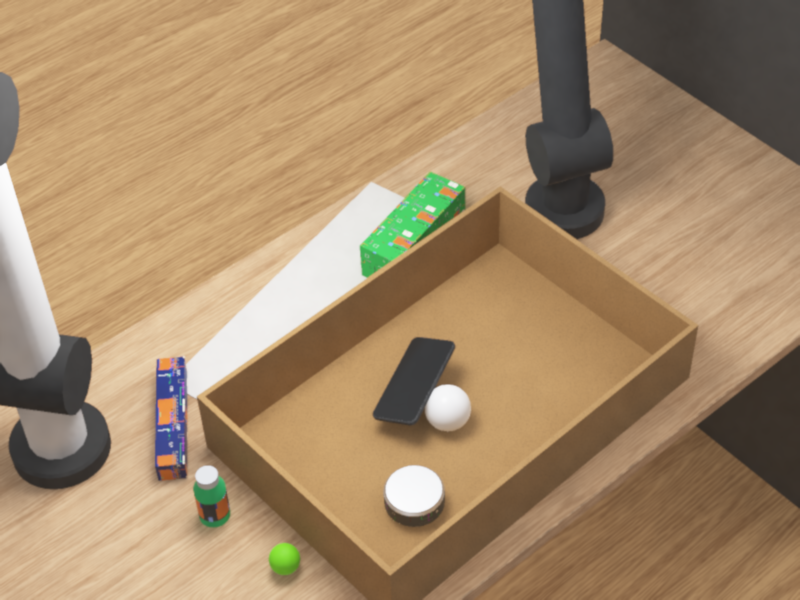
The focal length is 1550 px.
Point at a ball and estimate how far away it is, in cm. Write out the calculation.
Location: (284, 559)
Endpoints: (284, 543), (284, 574)
Size in the image = 574 - 543 = 31 px
Real size ~ 4.1 cm
Depth = focal length * real size / size in the image = 1550 * 4.1 / 31 = 205.0 cm
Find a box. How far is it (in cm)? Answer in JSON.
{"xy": [412, 221], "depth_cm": 244.0}
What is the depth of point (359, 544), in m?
1.989
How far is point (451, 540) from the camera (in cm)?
203.0
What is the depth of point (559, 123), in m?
2.373
